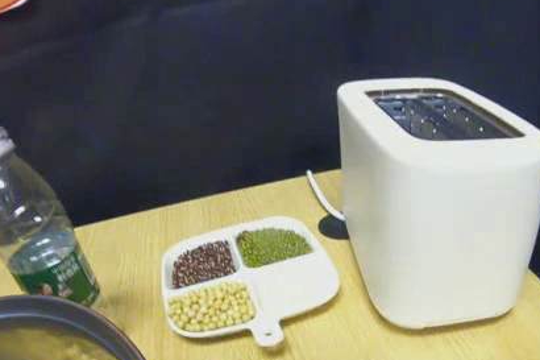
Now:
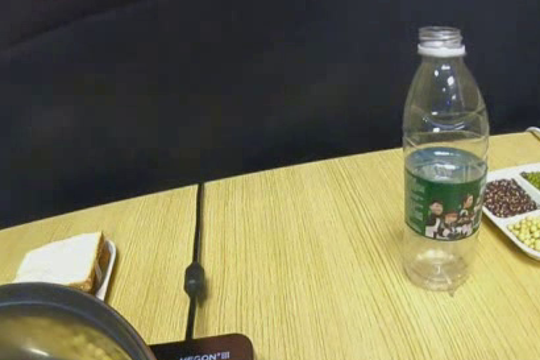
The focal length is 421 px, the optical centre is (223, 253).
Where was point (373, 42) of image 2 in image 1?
[129, 102]
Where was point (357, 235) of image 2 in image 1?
hidden
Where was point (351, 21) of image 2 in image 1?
[101, 84]
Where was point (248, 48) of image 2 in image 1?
[10, 123]
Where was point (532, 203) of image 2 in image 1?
[228, 269]
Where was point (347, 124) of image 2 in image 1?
[111, 184]
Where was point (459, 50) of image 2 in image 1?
[6, 151]
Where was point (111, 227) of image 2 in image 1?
out of view
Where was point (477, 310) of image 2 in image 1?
out of view
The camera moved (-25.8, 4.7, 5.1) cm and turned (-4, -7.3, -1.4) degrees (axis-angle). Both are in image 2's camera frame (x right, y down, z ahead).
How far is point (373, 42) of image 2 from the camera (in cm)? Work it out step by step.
In image 1: (129, 102)
Lens distortion: too large to triangulate
Estimated depth ≈ 47.0 cm
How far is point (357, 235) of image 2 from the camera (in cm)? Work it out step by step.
In image 1: hidden, so can't triangulate
Estimated depth ≈ 40.6 cm
